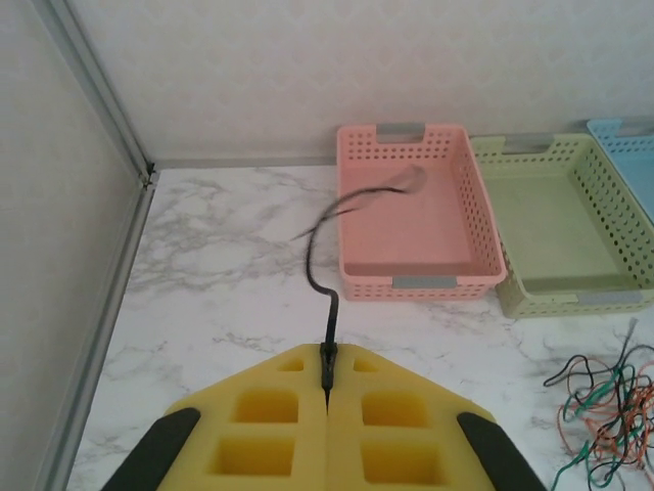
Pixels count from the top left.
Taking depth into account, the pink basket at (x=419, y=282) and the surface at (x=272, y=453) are 45 cm apart.
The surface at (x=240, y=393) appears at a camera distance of 7 cm.
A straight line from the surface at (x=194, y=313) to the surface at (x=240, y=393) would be 53 cm long.
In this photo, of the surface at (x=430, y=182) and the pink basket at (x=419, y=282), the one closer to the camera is the pink basket at (x=419, y=282).
